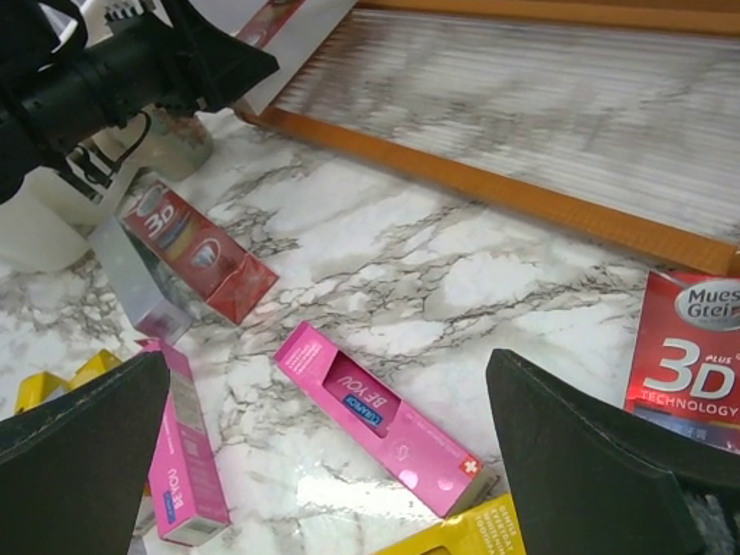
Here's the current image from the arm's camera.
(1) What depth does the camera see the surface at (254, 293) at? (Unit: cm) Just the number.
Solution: 47.0
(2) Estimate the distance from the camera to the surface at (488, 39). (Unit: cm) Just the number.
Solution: 51.3
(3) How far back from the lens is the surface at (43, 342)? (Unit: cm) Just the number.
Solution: 59.4
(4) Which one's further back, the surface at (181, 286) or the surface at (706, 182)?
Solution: surface at (181, 286)
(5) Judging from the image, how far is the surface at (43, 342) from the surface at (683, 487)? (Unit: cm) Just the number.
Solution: 65.8
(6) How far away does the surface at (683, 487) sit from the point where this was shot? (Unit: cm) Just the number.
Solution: 6.4
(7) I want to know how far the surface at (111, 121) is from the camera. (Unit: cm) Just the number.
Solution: 43.3
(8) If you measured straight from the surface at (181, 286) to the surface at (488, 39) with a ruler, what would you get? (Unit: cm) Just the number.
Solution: 35.7
